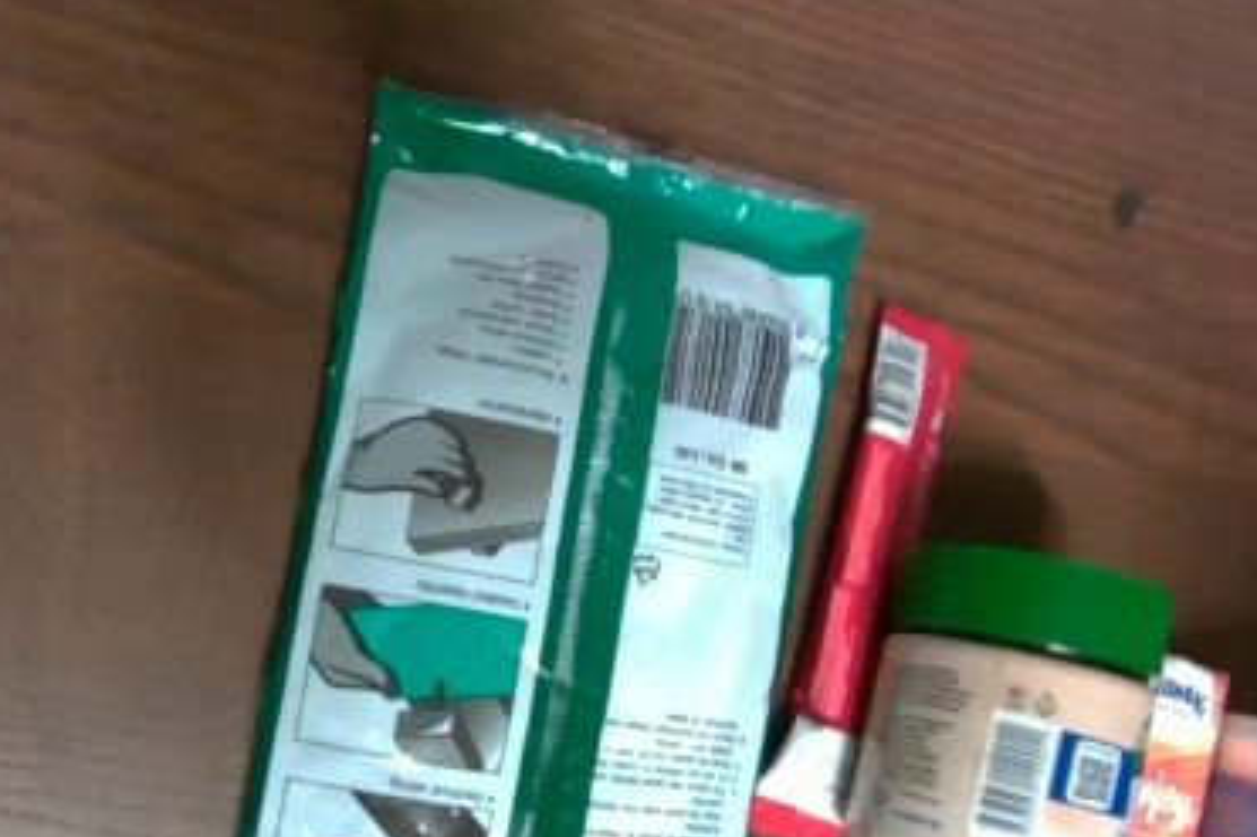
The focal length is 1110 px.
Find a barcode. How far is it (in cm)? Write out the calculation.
Position in the image: (730, 340)
Endpoints: (714, 415), (742, 307)
Apparent size = sqrt((742 - 714)**2 + (415 - 307)**2) = 112 px
Real size ~ 3.0 cm
Distance from the camera = focal length * real size / apparent size = 1110 * 3.0 / 112 = 29.7 cm
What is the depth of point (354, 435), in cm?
26.7
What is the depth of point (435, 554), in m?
0.269
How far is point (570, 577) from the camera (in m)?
0.277
